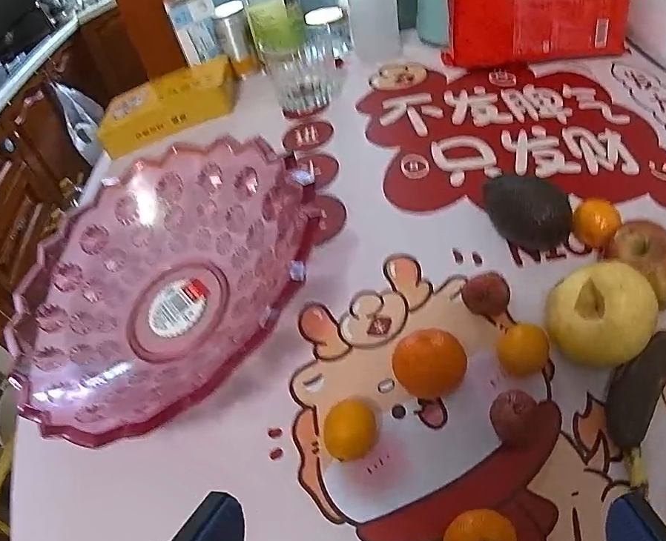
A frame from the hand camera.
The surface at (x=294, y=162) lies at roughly 34.3 cm from the camera.
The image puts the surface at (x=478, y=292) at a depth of 29.1 cm.
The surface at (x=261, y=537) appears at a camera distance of 24.3 cm.
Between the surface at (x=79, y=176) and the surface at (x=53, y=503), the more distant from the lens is the surface at (x=79, y=176).
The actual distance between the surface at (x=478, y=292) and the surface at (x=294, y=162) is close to 16.7 cm.
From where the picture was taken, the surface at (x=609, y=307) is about 22.7 cm away.
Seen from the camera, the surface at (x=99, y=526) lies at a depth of 26.7 cm.
